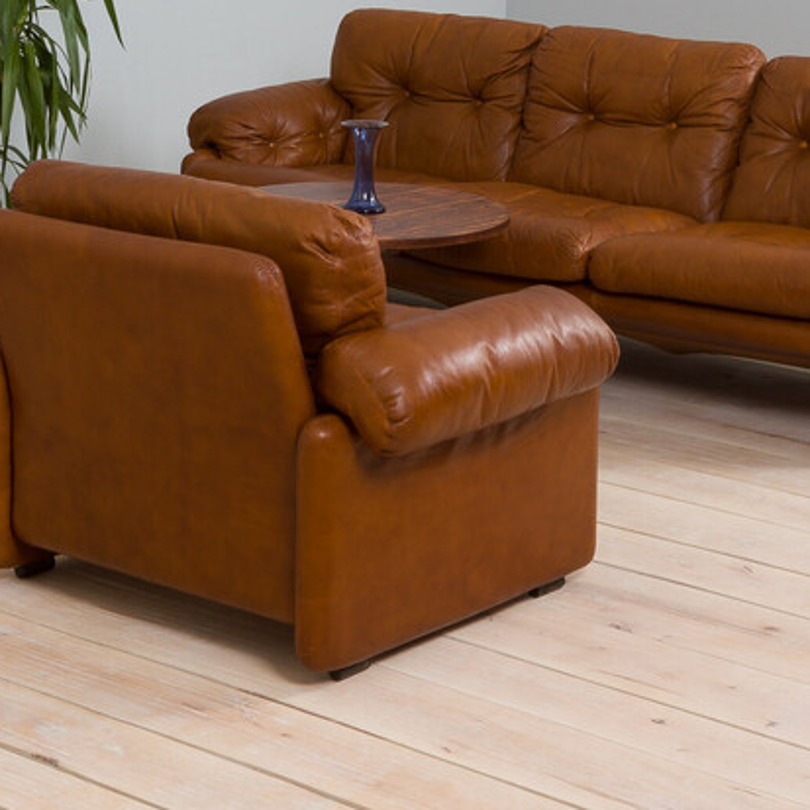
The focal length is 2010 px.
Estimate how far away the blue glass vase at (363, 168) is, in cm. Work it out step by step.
Opposite edges: (365, 119), (365, 216)
Real size: about 23.7 cm
Apparent size = 216 - 119 = 97 px
Distance from the camera = focal length * real size / apparent size = 2010 * 23.7 / 97 = 491.1 cm
